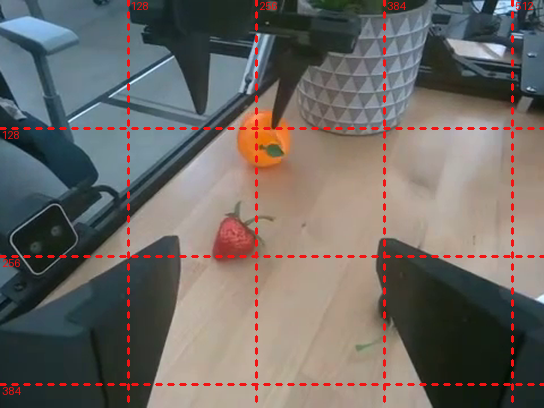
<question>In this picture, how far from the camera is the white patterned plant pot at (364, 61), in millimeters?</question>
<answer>357 mm</answer>
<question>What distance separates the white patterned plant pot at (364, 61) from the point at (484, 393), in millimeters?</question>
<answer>337 mm</answer>
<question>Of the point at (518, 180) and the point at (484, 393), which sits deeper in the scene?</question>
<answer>the point at (518, 180)</answer>
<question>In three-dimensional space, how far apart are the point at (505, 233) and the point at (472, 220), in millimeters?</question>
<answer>25 mm</answer>
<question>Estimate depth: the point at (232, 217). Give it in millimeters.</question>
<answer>284 mm</answer>
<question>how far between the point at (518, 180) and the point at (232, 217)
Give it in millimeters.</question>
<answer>272 mm</answer>
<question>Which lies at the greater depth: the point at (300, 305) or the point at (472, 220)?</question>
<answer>the point at (472, 220)</answer>
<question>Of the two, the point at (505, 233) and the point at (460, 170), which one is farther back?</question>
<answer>the point at (460, 170)</answer>
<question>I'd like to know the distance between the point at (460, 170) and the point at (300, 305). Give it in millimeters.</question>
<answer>221 mm</answer>
